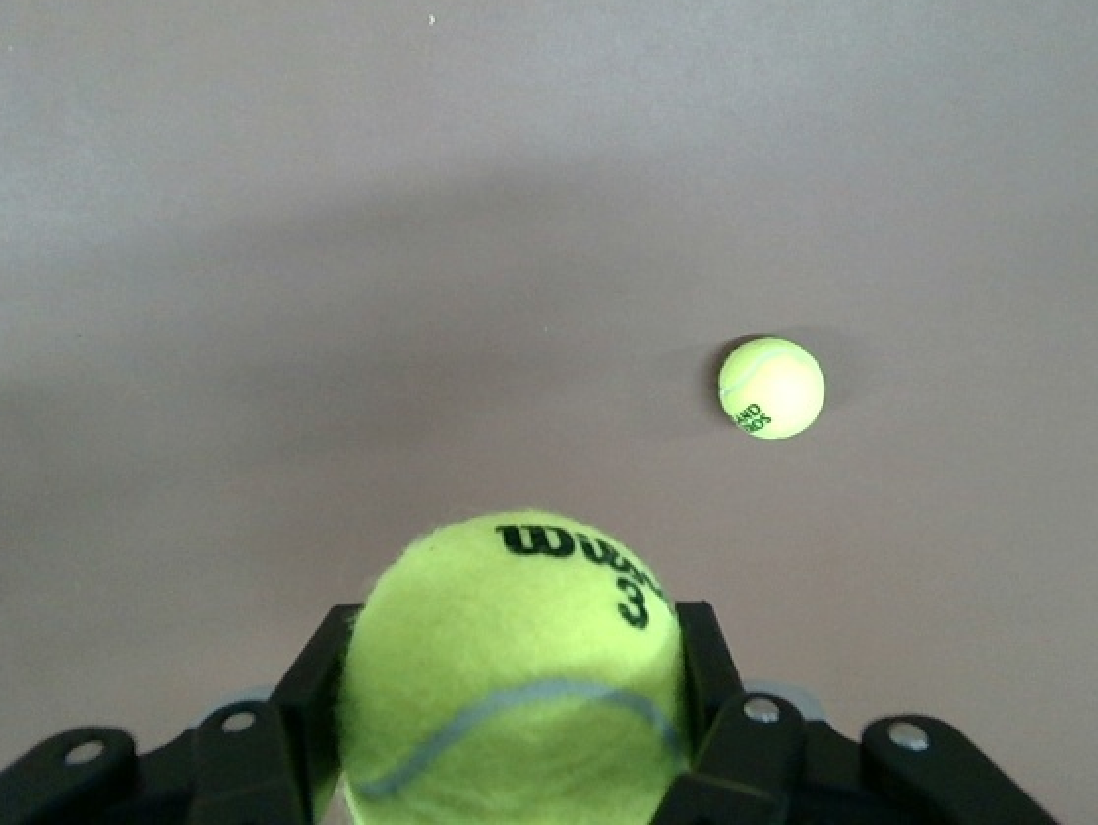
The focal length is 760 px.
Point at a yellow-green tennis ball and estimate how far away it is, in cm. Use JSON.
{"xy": [512, 688], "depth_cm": 11.0}
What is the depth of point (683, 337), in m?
0.527
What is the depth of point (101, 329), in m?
0.522
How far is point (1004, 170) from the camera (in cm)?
49.4
